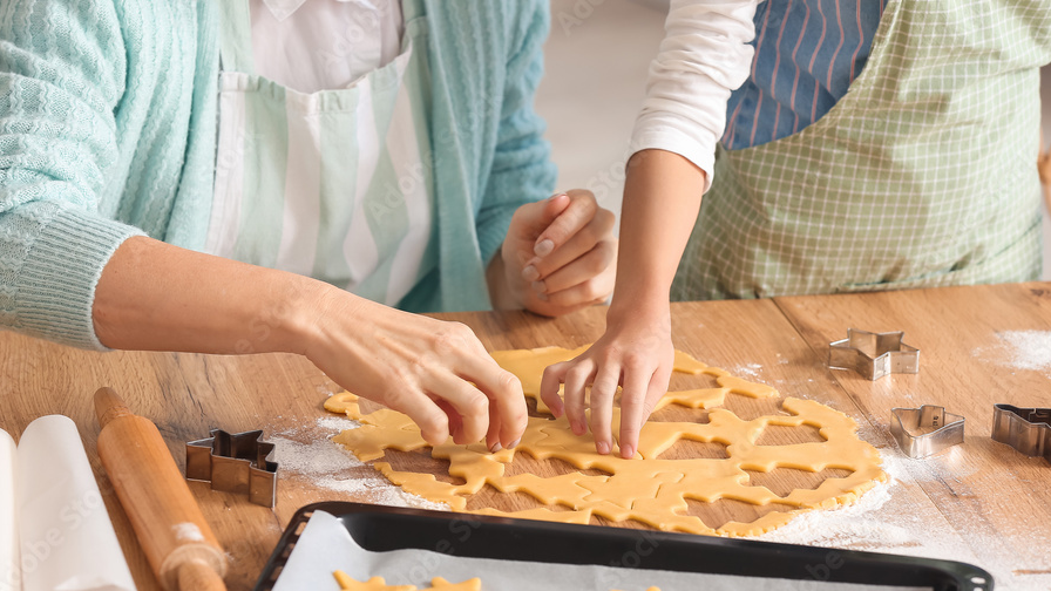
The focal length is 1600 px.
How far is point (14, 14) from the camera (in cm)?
123.2
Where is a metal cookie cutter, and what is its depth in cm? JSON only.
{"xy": [874, 354], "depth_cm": 138.0}
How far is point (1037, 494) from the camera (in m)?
1.158
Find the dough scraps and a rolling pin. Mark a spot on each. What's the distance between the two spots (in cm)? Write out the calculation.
Dough scraps: pixel (644, 474), depth: about 119.9 cm
Rolling pin: pixel (163, 513), depth: about 106.6 cm
Offset in the image plane: about 33.2 cm
Depth offset = 119.9 - 106.6 = 13.3 cm
Straight-line distance = sqrt(offset in the image plane^2 + depth offset^2) = sqrt(33.2^2 + 13.3^2) = 35.8 cm
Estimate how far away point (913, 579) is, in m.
1.026
